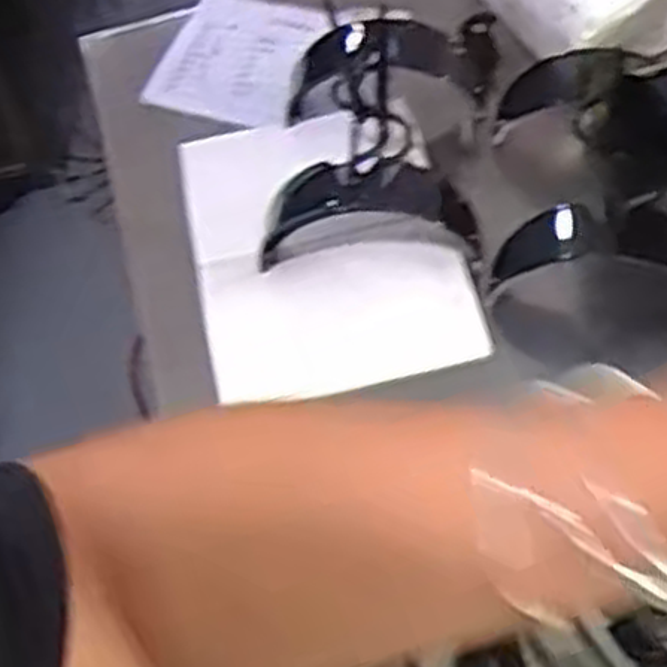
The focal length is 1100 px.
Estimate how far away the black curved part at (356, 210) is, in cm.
72.3
